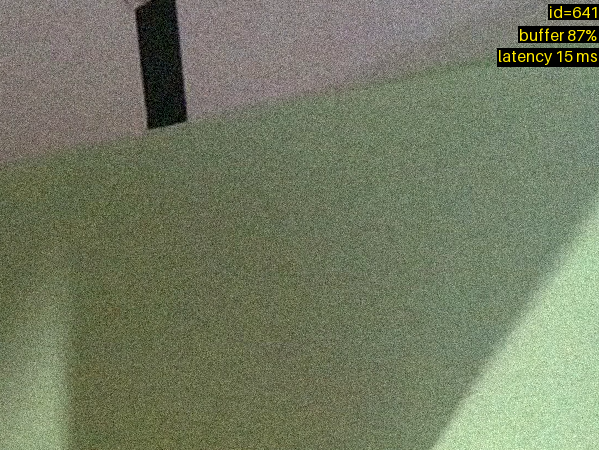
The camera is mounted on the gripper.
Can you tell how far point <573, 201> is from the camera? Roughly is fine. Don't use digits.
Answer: four inches
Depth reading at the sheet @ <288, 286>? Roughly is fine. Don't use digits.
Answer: three inches
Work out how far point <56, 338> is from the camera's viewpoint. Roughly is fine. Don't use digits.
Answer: three inches
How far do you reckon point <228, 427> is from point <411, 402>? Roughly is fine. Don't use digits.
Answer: one inch
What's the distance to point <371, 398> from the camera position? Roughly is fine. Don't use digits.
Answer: four inches
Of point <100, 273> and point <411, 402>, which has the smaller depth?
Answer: point <100, 273>
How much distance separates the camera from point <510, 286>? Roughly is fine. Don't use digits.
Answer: four inches
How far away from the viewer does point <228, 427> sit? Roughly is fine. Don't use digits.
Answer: three inches
